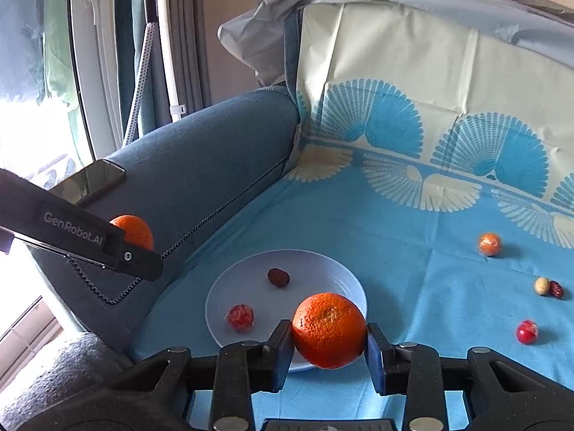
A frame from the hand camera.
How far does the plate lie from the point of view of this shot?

I'd estimate 0.461 meters.

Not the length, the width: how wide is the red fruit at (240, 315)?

0.033 meters wide.

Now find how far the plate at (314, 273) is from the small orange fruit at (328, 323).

Straight line: 0.332 meters.

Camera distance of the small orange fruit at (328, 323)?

Roughly 0.130 meters.

